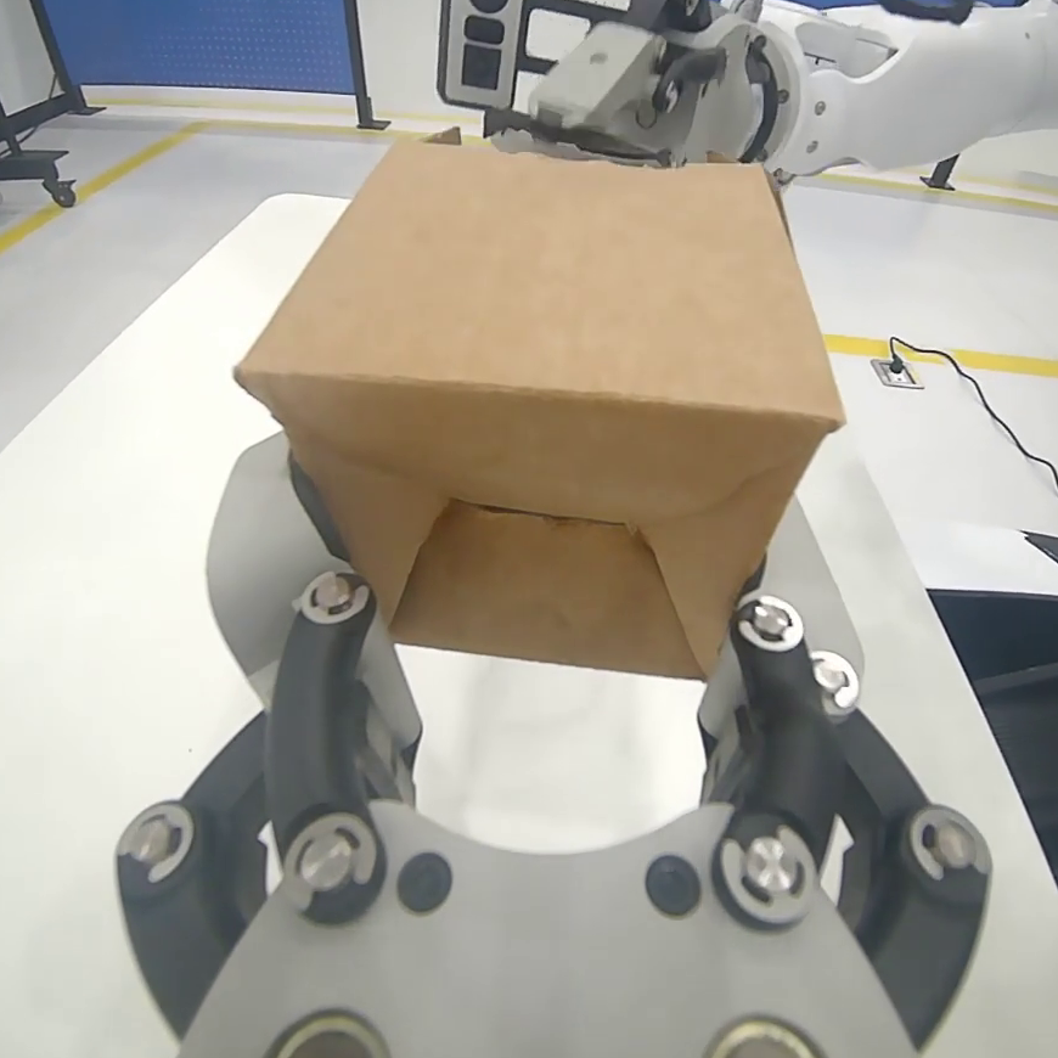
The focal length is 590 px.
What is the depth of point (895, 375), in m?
1.634
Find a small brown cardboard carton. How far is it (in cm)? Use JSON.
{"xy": [553, 394], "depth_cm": 7.5}
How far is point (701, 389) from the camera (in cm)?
7.5
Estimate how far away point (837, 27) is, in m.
0.295
